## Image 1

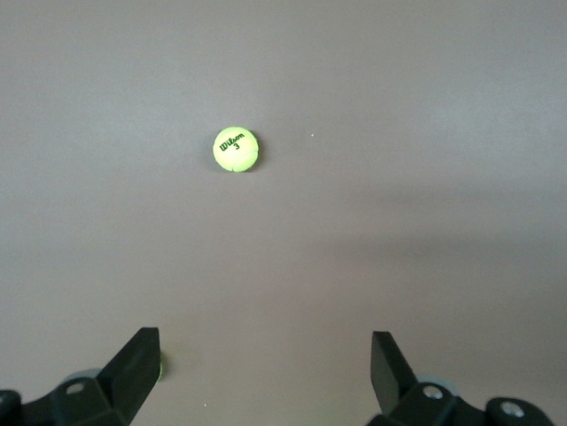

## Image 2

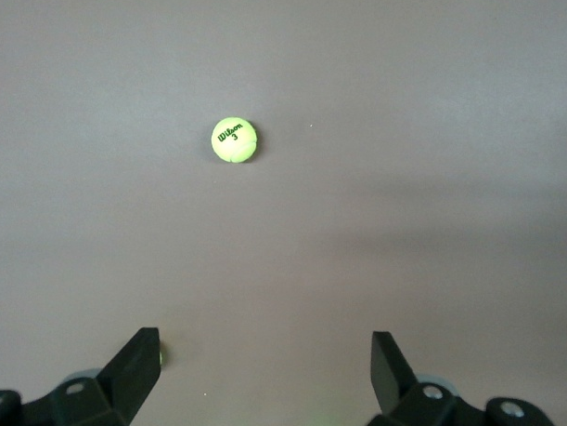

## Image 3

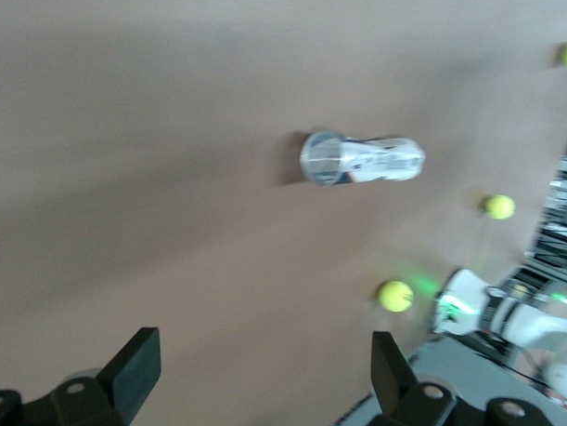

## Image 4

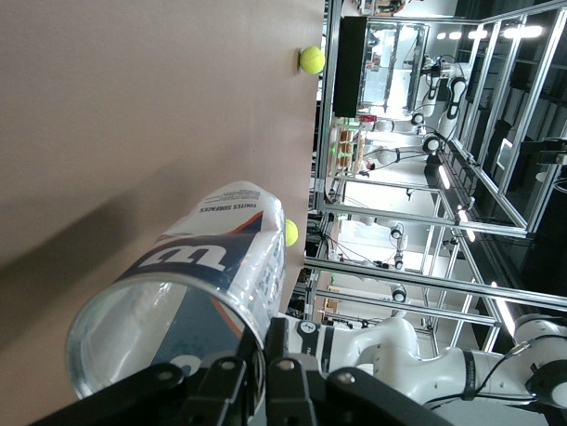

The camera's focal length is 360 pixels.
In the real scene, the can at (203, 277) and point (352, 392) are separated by 7 centimetres, point to point.
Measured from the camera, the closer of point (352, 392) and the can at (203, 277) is point (352, 392).
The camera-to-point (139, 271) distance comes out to 15 centimetres.
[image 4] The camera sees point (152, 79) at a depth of 32 centimetres.
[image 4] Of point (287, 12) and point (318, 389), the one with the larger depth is point (287, 12).
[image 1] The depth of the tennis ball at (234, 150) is 54 centimetres.
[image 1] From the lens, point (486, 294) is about 62 centimetres away.
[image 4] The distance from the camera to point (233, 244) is 18 centimetres.
